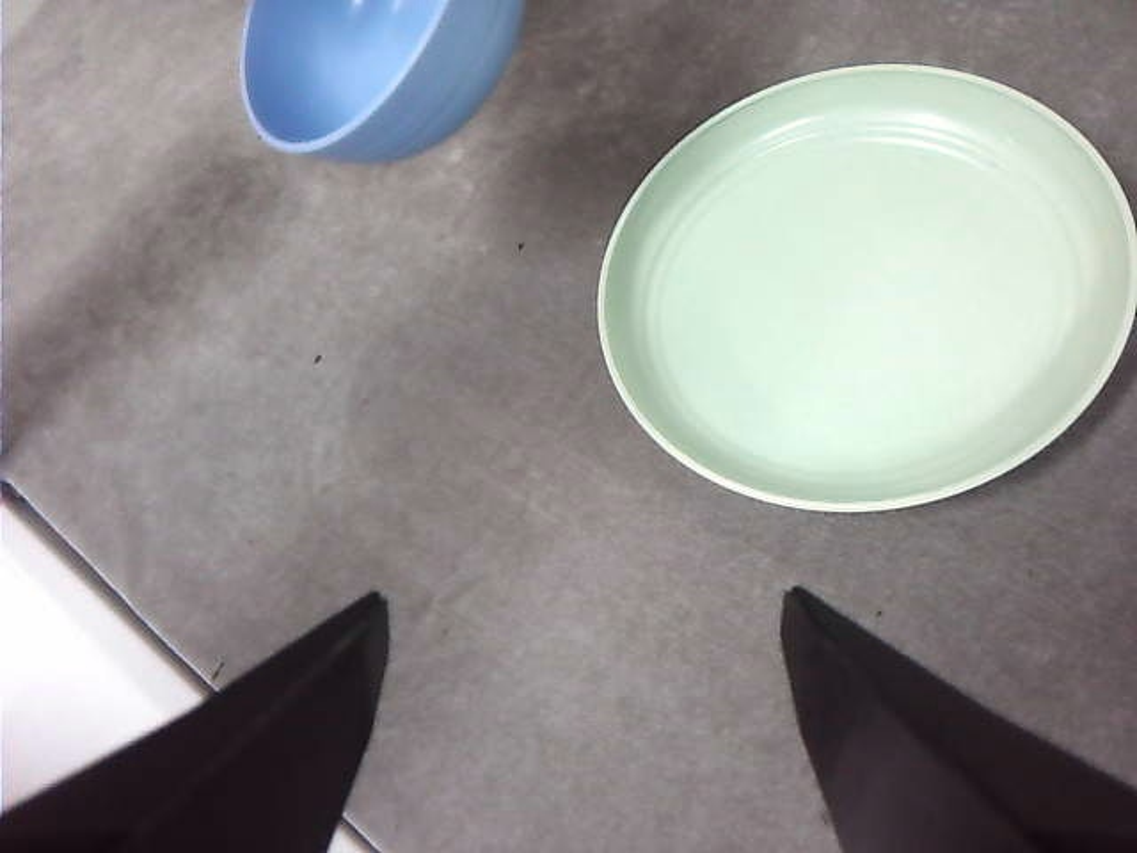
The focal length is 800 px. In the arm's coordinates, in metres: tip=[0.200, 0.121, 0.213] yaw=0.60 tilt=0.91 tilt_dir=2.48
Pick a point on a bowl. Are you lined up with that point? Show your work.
Bowl: pixel (372, 70)
Spot straight below the gripper: (775, 744)
Gap right in the picture: about -0.133 m
Gap up in the picture: about 0.271 m
Picture right, in the arm's axes = (cos(yaw), sin(yaw)) = (cos(0.60), sin(0.60)) = (0.825, 0.565)
Picture up, in the arm's axes = (-sin(yaw), cos(yaw)) = (-0.565, 0.825)
Move = gap right * picture right + gap up * picture up = -0.133 * (0.825, 0.565) + 0.271 * (-0.565, 0.825) = (-0.263, 0.148) m
Target = tip + move = (0.200, 0.121) + (-0.263, 0.148) = (-0.063, 0.269) m
Length of the move = sqrt((-0.263)^2 + 0.148^2) = 0.302 m
Lined up (within 0.02 m)? 0.302 >= 0.02, so no
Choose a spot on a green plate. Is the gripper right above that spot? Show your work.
Green plate: pixel (873, 286)
Spot straight below the gripper: (775, 744)
Gap right in the picture: about 0.060 m
Gap up in the picture: about 0.176 m
Picture right, in the arm's axes = (cos(yaw), sin(yaw)) = (cos(0.60), sin(0.60)) = (0.825, 0.565)
Picture up, in the arm's axes = (-sin(yaw), cos(yaw)) = (-0.565, 0.825)
Move = gap right * picture right + gap up * picture up = 0.060 * (0.825, 0.565) + 0.176 * (-0.565, 0.825) = (-0.050, 0.179) m
Target = tip + move = (0.200, 0.121) + (-0.050, 0.179) = (0.150, 0.300) m
Length of the move = sqrt((-0.050)^2 + 0.179^2) = 0.186 m
Lined up (within 0.02 m)? 0.186 >= 0.02, so no
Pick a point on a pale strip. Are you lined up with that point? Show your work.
Pale strip: pixel (70, 656)
Spot straight below the gripper: (775, 744)
Gap right in the picture: about -0.340 m
Gap up in the picture: about 0.047 m
Picture right, in the arm's axes = (cos(yaw), sin(yaw)) = (cos(0.60), sin(0.60)) = (0.825, 0.565)
Picture up, in the arm's axes = (-sin(yaw), cos(yaw)) = (-0.565, 0.825)
Move = gap right * picture right + gap up * picture up = -0.340 * (0.825, 0.565) + 0.047 * (-0.565, 0.825) = (-0.307, -0.153) m
Target = tip + move = (0.200, 0.121) + (-0.307, -0.153) = (-0.107, -0.032) m
Length of the move = sqrt((-0.307)^2 + (-0.153)^2) = 0.343 m
Lined up (within 0.02 m)? 0.343 >= 0.02, so no
